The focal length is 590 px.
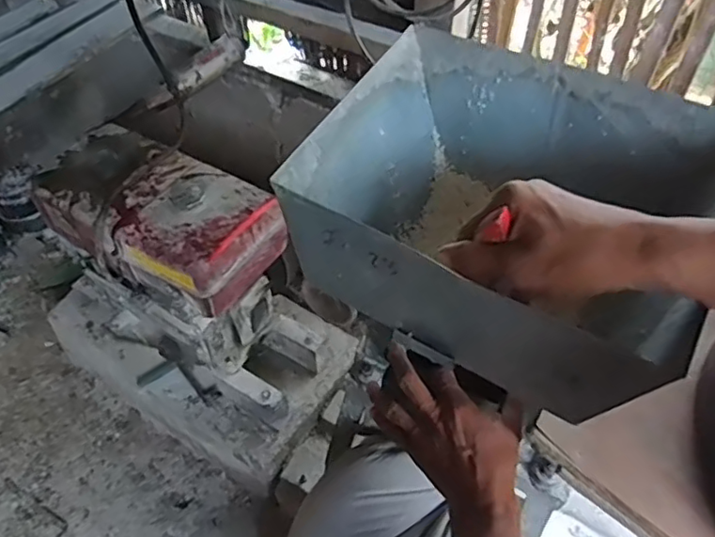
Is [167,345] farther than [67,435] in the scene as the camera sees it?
No

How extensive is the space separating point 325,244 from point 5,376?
5.032 ft

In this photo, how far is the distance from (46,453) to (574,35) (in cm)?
155.1

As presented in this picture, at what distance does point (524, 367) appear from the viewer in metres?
0.391

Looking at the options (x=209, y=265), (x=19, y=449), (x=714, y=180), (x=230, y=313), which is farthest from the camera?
(x=19, y=449)

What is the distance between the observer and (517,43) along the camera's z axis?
1216 mm

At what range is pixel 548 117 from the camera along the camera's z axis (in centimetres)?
50.6

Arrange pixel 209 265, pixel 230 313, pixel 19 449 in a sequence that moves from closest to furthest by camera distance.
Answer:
pixel 209 265
pixel 230 313
pixel 19 449

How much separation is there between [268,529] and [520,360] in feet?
3.705

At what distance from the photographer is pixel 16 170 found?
1190 millimetres

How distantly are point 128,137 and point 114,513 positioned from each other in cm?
87.5

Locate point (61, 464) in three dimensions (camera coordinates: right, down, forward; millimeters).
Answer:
(-745, 492, 1440)

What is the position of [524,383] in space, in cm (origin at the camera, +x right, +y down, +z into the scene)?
(11.0, 7.6, 40.0)

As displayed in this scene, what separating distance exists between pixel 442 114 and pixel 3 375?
1546mm

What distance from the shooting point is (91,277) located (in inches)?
46.63

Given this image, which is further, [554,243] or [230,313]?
[230,313]

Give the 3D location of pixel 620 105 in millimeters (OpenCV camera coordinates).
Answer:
(202, -126, 467)

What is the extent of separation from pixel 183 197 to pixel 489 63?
0.663 m

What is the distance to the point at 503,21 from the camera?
48.29 inches

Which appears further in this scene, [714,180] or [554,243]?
[714,180]

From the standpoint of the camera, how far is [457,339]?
0.412 meters

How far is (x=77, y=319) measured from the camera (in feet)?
4.899

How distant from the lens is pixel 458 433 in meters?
0.526
